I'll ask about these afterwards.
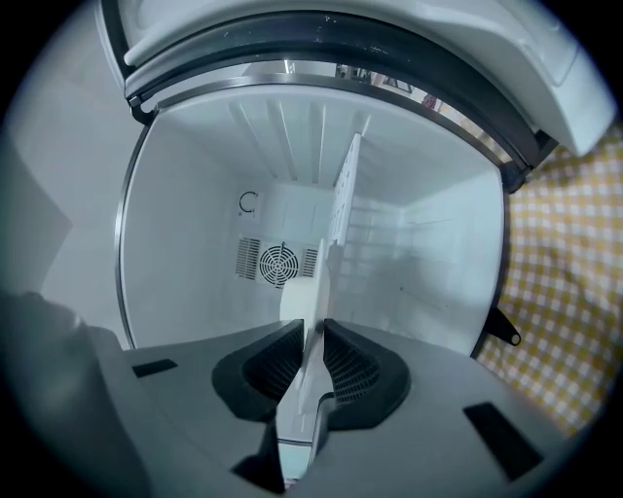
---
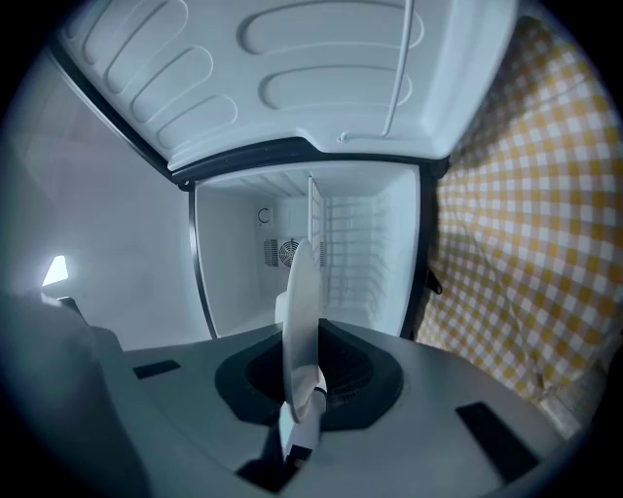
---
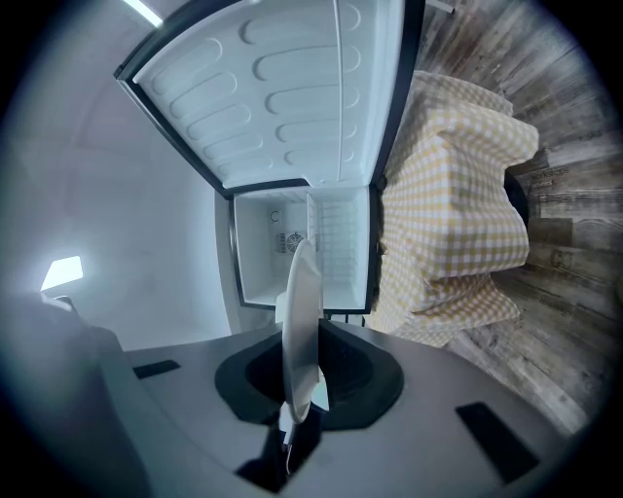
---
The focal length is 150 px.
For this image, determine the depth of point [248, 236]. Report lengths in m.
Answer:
roughly 0.517 meters
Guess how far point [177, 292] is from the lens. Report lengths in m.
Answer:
roughly 1.652 meters
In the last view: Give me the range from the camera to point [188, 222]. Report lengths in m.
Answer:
roughly 1.405 meters
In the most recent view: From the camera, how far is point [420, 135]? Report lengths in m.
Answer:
roughly 0.170 meters
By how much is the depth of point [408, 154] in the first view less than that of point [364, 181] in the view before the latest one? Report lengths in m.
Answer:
0.132 meters
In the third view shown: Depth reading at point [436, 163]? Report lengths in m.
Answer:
roughly 0.155 meters
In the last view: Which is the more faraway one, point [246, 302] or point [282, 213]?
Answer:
point [282, 213]
